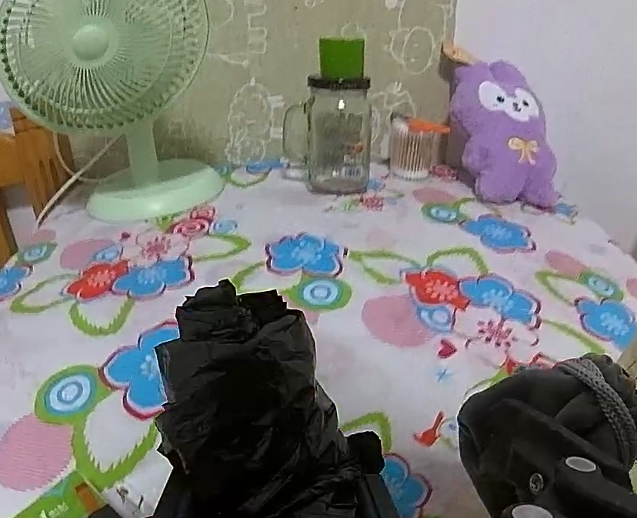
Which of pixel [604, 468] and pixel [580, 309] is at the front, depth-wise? pixel [604, 468]
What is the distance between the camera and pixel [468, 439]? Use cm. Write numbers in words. thirteen centimetres
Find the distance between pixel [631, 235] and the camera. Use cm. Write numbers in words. seventy-nine centimetres
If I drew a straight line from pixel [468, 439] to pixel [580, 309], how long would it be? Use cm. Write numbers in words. thirty-one centimetres
